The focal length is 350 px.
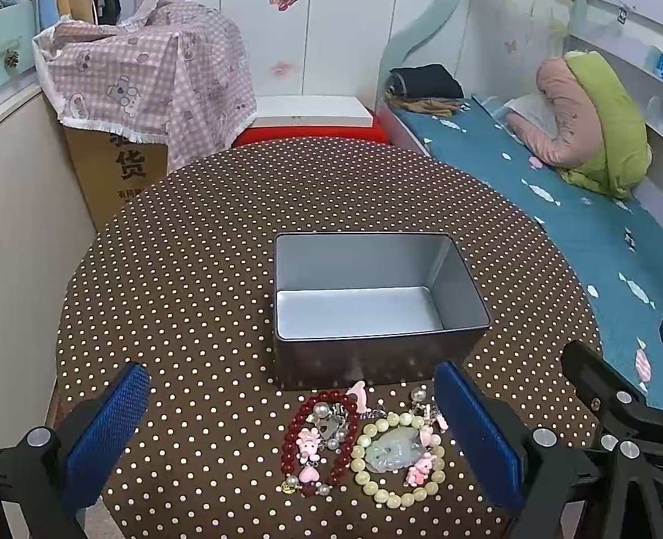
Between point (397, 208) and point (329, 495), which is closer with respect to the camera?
point (329, 495)

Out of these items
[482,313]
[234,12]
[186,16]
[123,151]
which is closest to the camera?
[482,313]

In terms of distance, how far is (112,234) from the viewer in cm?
34.0

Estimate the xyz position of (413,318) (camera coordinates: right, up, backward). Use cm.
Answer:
(7.2, -4.3, -30.1)

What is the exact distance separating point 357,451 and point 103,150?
3.639ft

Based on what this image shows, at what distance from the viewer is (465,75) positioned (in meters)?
1.60

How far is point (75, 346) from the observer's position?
0.24m

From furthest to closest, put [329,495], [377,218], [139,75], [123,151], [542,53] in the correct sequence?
[542,53] > [123,151] > [139,75] > [377,218] > [329,495]

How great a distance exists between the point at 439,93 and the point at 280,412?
5.181 feet

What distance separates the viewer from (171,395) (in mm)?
229

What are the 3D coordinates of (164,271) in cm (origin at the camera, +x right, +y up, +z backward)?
(-16.0, -0.2, -31.3)

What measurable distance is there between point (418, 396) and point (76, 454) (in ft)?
0.76

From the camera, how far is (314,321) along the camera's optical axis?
0.947 feet

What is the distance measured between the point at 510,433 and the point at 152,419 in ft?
0.76

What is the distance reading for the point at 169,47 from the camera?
70.6 centimetres

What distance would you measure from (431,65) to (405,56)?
0.445ft

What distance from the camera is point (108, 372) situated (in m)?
0.23

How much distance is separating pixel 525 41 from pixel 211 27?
5.422 feet

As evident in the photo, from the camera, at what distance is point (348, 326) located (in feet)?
0.95

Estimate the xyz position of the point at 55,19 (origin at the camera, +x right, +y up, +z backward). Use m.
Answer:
(-0.832, 0.794, -0.622)

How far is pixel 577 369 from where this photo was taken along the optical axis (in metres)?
0.12

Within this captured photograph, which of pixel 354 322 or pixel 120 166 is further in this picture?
pixel 120 166
